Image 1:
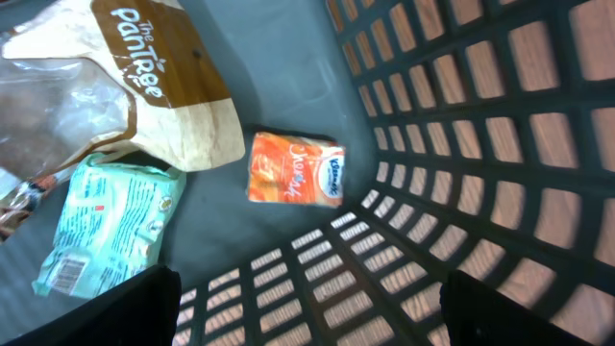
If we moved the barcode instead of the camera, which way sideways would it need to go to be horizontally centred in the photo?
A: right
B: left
A
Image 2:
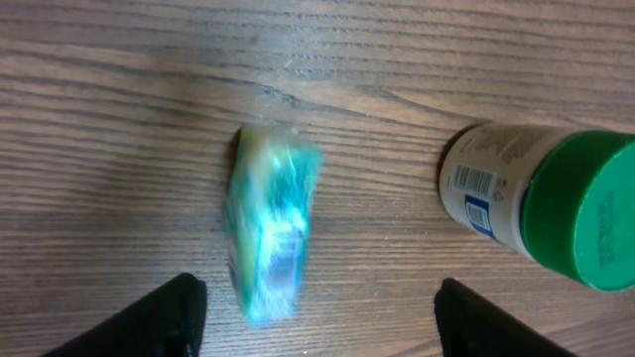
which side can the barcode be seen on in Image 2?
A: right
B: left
A
